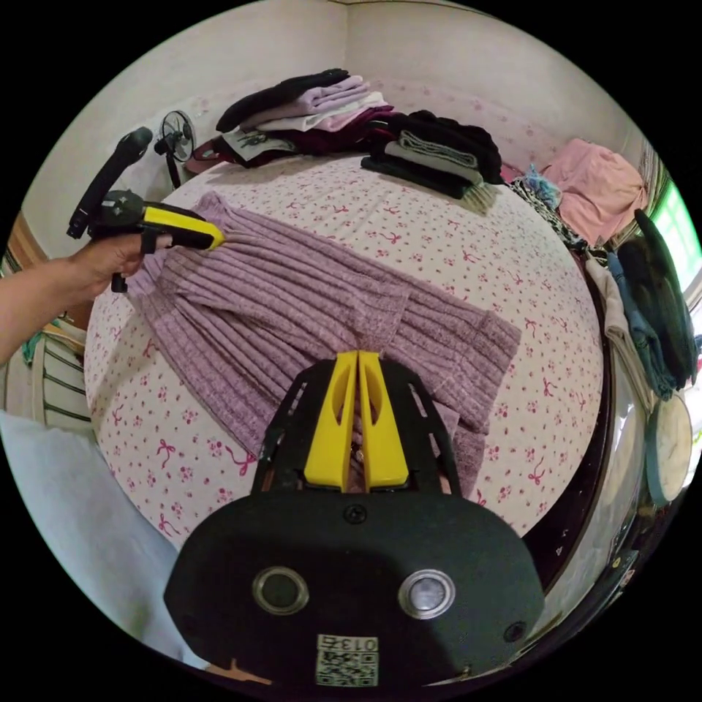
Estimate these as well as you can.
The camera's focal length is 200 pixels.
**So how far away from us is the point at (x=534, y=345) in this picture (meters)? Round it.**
0.19 m

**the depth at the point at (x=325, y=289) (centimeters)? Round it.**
19 cm

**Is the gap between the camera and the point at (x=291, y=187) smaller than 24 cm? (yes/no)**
no

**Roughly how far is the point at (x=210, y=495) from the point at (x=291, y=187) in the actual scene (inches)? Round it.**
19 in

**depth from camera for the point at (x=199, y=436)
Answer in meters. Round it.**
0.15 m

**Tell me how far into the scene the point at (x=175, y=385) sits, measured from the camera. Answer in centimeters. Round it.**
16 cm

